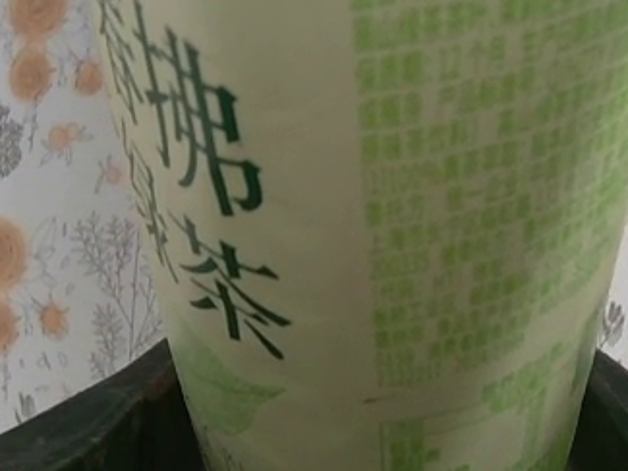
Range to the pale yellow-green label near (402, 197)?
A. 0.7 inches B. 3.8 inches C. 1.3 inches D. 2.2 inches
D
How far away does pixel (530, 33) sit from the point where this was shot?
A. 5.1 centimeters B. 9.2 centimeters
A
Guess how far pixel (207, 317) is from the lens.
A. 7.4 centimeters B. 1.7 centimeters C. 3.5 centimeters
A
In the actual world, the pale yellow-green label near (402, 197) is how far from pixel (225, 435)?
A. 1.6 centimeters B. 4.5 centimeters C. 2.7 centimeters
B
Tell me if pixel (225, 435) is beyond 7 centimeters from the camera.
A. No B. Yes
B
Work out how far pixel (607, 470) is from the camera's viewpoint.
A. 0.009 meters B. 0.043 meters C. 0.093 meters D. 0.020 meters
C
